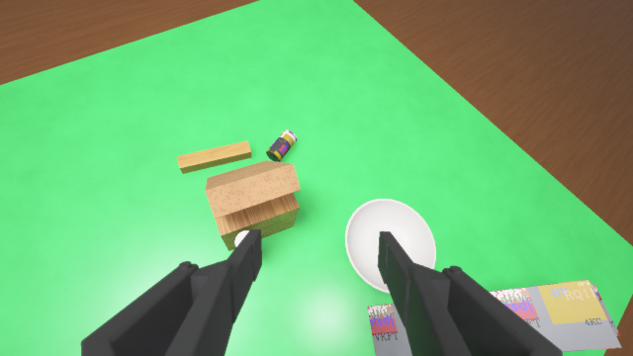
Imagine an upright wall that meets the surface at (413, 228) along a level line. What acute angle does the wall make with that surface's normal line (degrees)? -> 50
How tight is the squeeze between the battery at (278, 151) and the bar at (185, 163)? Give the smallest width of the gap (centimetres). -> 2.2
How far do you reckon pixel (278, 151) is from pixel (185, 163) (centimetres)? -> 13.4
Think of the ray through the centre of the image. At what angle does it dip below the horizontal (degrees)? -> 62
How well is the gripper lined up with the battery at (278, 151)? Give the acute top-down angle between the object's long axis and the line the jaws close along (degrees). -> 59
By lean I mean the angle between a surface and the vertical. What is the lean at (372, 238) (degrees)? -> 90
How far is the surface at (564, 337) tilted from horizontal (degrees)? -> 30
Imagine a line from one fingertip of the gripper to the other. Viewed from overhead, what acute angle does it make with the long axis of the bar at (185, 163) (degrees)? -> 22
